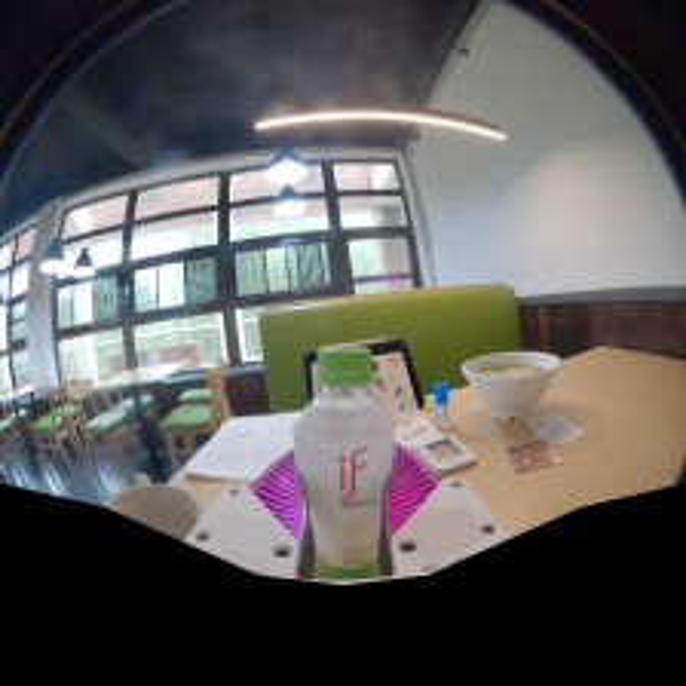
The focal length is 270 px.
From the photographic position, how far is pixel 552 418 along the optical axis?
1.152 ft

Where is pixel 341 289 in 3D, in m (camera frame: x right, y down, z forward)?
(-0.022, -0.599, 3.017)

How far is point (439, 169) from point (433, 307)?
1889mm

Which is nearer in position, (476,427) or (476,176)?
(476,427)

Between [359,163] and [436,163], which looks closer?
[436,163]

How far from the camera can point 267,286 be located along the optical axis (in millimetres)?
2899

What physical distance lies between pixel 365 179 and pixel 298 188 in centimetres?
88.7

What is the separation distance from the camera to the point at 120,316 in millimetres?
2388

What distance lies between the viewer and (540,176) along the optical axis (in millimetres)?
970

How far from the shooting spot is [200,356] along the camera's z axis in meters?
2.76

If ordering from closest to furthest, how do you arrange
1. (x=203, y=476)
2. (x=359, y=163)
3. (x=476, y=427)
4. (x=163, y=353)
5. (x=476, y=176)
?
(x=203, y=476)
(x=476, y=427)
(x=476, y=176)
(x=163, y=353)
(x=359, y=163)

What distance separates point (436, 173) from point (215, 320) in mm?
2871

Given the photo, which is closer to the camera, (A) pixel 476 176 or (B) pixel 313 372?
(B) pixel 313 372

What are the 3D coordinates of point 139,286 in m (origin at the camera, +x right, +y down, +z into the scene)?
(-2.455, -0.670, 2.466)

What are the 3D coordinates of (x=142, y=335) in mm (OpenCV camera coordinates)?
(-2386, -79, 2514)

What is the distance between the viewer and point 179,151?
6.883 feet

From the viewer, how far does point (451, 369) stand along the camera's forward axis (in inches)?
47.29

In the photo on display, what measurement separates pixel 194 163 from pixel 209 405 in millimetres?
2876

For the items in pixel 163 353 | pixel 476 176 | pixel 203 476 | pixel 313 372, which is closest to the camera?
pixel 203 476

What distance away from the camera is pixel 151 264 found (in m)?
2.50

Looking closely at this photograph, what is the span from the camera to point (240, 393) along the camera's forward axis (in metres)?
2.71

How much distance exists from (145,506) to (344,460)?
0.735 ft

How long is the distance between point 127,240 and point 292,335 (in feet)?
9.88
